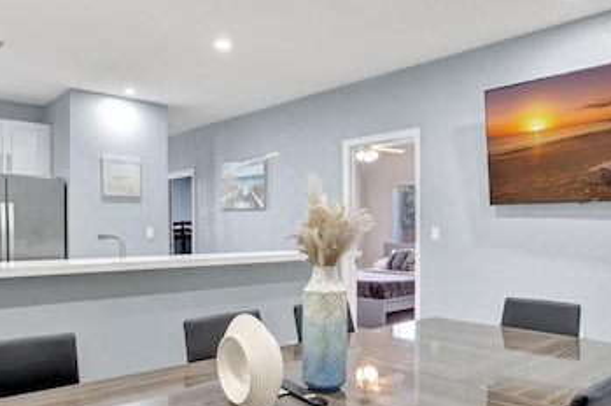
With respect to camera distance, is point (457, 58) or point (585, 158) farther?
point (457, 58)

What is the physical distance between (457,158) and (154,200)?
3030 millimetres

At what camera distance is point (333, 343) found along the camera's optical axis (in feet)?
4.68

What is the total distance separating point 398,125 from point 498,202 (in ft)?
3.84

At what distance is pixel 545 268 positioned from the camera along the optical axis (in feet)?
11.5

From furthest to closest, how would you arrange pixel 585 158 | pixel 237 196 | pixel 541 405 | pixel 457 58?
1. pixel 237 196
2. pixel 457 58
3. pixel 585 158
4. pixel 541 405

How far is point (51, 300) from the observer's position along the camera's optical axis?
95.1 inches

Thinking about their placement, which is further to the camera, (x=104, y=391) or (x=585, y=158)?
(x=585, y=158)

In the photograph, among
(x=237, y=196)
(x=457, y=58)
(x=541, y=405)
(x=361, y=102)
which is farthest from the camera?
(x=237, y=196)

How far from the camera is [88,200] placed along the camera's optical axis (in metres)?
4.82

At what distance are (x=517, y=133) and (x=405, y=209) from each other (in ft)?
15.4

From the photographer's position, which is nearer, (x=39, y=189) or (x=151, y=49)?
(x=151, y=49)

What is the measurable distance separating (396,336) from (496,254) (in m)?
1.88

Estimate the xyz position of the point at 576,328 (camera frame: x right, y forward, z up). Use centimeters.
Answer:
(127, 233, -59)

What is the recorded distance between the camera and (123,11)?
10.4 feet

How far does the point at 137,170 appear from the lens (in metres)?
5.12

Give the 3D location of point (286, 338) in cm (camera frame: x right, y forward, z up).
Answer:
(-13, 345, -94)

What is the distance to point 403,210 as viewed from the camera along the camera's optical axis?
827 cm

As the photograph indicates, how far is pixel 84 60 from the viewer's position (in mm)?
4016

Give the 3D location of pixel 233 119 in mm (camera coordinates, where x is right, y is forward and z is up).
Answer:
(-888, 6346, 1019)

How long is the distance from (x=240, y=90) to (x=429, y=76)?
186 centimetres

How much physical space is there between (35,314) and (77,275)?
260 mm

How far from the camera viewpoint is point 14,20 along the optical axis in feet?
10.7
